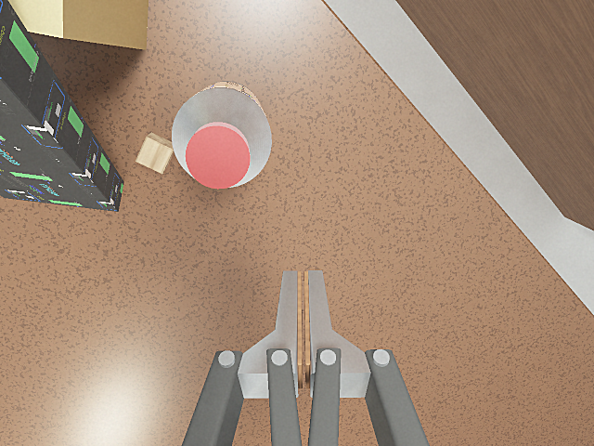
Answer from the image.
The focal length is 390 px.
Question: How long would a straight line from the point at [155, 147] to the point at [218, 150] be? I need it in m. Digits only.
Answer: 0.144

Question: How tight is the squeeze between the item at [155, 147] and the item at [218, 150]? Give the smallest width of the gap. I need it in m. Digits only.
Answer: 0.020

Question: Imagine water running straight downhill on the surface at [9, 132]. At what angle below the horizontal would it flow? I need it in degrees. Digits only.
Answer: 55

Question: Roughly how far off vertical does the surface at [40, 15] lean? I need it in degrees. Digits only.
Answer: 90

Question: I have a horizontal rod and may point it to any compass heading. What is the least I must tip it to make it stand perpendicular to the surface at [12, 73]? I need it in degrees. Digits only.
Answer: 0

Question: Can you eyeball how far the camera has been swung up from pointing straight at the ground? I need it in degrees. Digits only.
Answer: 23

